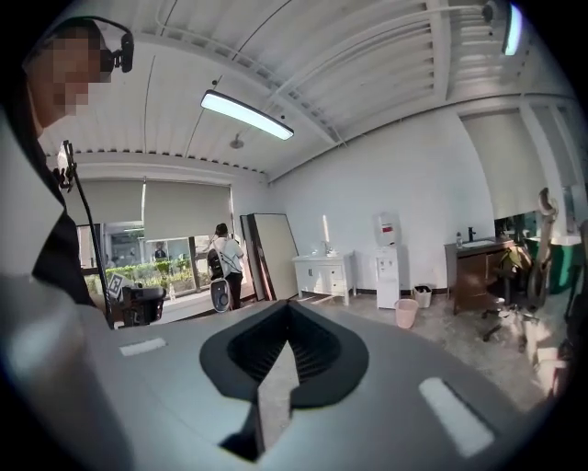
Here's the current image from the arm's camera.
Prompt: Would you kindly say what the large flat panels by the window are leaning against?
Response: The large flat panels are leaning against the wall.

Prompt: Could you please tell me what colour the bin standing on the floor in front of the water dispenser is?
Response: The bin is pink.

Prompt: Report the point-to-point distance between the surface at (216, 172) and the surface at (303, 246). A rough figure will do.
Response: Approximately 2.6 metres.

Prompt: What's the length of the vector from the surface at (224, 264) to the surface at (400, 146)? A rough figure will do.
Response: Approximately 3.3 metres.

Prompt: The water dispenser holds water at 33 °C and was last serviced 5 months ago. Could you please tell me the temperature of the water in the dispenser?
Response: The water in the dispenser is at 33 °C.

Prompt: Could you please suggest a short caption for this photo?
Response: Fisheye view of a bright workroom

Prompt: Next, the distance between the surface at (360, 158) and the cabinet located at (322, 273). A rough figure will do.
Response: Approximately 2.2 metres.

